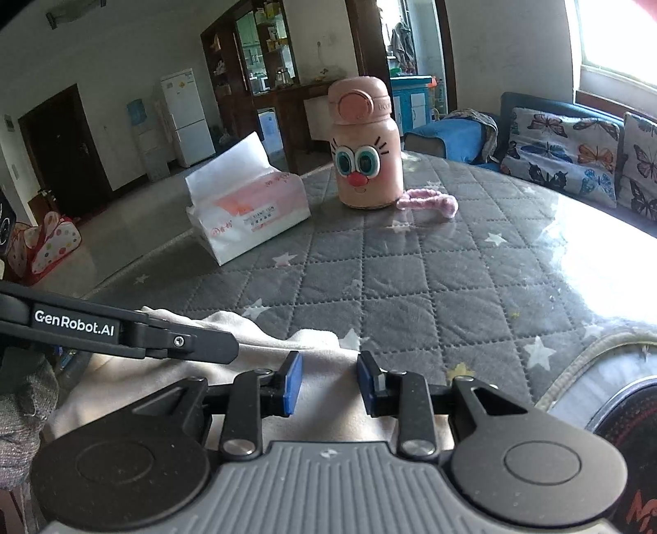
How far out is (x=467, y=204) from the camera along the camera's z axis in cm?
33.0

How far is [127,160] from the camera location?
357.8cm

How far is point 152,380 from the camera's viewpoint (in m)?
0.157

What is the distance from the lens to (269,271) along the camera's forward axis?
28.6 cm

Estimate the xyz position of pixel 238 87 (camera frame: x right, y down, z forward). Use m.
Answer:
(-1.282, -2.808, 3.539)

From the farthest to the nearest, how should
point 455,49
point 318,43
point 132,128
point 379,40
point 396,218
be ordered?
point 132,128 → point 318,43 → point 379,40 → point 455,49 → point 396,218

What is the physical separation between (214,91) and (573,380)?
497.6 cm

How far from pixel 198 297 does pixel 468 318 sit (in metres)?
0.236

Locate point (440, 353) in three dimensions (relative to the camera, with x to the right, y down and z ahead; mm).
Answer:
(73, 44, 186)

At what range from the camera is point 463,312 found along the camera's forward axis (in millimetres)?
207

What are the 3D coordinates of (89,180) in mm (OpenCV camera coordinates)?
(-3577, -1570, 3301)

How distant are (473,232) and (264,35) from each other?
3.773 metres

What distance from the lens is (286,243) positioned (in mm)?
321

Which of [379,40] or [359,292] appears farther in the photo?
[379,40]

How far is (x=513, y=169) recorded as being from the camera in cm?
113.3

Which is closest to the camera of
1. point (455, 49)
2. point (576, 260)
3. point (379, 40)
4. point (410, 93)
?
point (576, 260)

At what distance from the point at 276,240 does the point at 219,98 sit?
15.054ft

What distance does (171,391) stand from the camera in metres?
0.076

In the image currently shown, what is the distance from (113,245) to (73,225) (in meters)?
0.753

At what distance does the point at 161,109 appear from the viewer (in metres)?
3.422

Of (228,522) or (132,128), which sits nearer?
(228,522)

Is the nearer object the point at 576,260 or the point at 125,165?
the point at 576,260

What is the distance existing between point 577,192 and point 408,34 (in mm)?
3331
